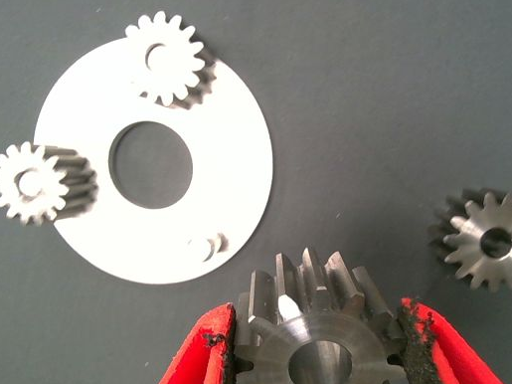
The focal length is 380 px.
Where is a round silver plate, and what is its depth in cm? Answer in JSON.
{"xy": [146, 246], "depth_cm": 22.3}
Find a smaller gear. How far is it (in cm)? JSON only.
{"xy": [45, 183], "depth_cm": 19.2}
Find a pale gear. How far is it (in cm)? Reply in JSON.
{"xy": [171, 64], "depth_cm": 18.3}
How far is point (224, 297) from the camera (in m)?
0.23
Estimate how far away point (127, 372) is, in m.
0.24
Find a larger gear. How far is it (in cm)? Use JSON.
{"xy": [318, 335], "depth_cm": 8.4}
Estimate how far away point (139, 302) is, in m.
0.23
